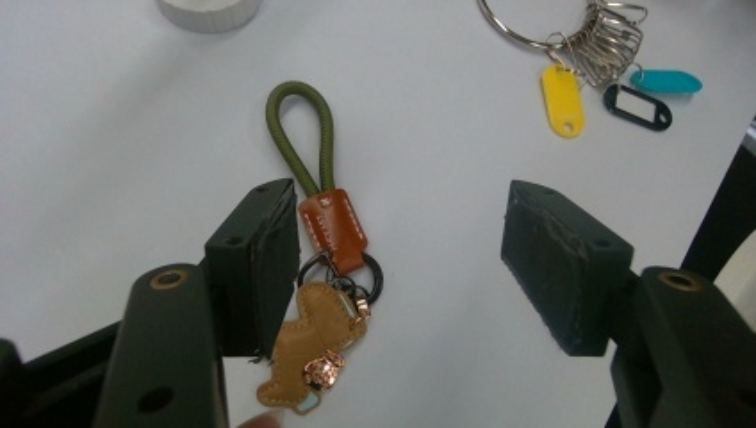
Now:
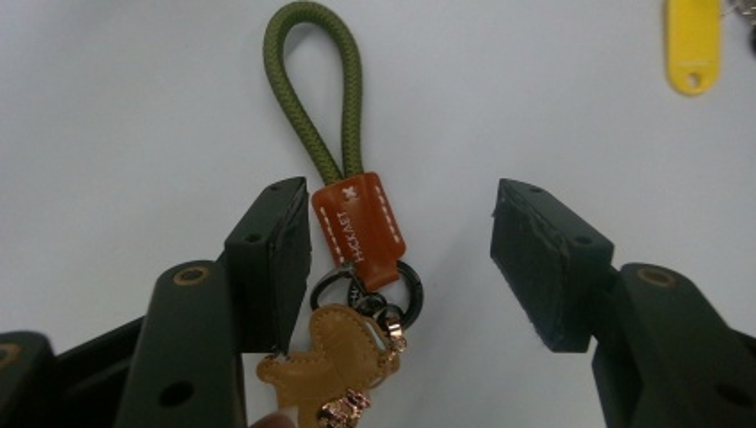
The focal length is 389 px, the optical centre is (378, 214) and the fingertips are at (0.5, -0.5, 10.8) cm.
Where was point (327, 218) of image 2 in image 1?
[309, 221]
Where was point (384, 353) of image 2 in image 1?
[353, 319]
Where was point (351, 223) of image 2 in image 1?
[327, 223]
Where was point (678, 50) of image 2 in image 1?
[554, 109]
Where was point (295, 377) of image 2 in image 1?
[284, 341]
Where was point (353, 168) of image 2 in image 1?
[328, 186]
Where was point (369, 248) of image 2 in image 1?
[340, 242]
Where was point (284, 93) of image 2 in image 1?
[279, 137]
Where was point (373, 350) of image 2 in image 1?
[345, 316]
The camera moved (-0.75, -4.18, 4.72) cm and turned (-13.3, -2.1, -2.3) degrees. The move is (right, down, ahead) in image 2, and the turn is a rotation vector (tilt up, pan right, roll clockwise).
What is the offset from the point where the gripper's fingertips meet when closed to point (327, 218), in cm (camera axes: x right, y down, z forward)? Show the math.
Same point in image 1: (309, 221)
Lens distortion: small
With the camera's turn undone = (309, 221) rotated by (13.3, 2.1, 2.3) degrees = (324, 127)
Shift in y = 127 - 218 = -91 px
Pixels from centre = 127 - 214 = -87 px
Depth = (focal length × move down - pixels from centre × move ahead) / shift = (389 × (-4.18) - (-87) × 4.72) / (-91) = (-1626.02 - (-410.64)) / (-91) = -1215.38 / (-91) = 13.4 cm
Right of the camera = (x - centre x) × depth / focal length = (327 - 378) × 13.4 / 389 = -1.8 cm
Down from the camera = (y - centre y) × depth / focal length = (218 - 214) × 13.4 / 389 = 0.1 cm
Offset = (right, down, depth) - fingertips = (-1.8, 0.1, 13.4) - (0.5, -0.5, 10.8) = (-2.3, 0.6, 2.6) cm
Is that point where the fingertips would close? no
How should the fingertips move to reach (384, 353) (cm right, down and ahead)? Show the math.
Same point in image 1: (353, 319)
Lens distortion: small
With the camera's turn undone = (353, 319) rotated by (13.3, 2.1, 2.3) degrees = (366, 225)
Shift in y = 225 - 353 = -128 px
Pixels from centre = 225 - 214 = 11 px
Depth = (focal length × move down - pixels from centre × move ahead) / shift = (389 × (-4.18) - 11 × 4.72) / (-128) = (-1626.02 - 51.92) / (-128) = -1677.94 / (-128) = 13.1 cm
Right of the camera = (x - centre x) × depth / focal length = (384 - 378) × 13.1 / 389 = 0.2 cm
Down from the camera = (y - centre y) × depth / focal length = (353 - 214) × 13.1 / 389 = 4.7 cm
Offset = (right, down, depth) - fingertips = (0.2, 4.7, 13.1) - (0.5, -0.5, 10.8) = (-0.3, 5.2, 2.3) cm
Is that point where the fingertips would close? no
